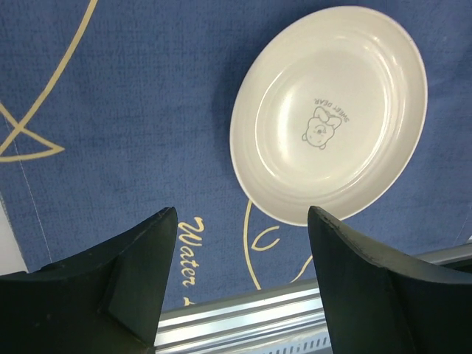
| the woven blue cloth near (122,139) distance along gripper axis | 3.7 inches |
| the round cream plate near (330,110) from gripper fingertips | 6.8 inches |
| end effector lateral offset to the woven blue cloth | left 3.9 inches |
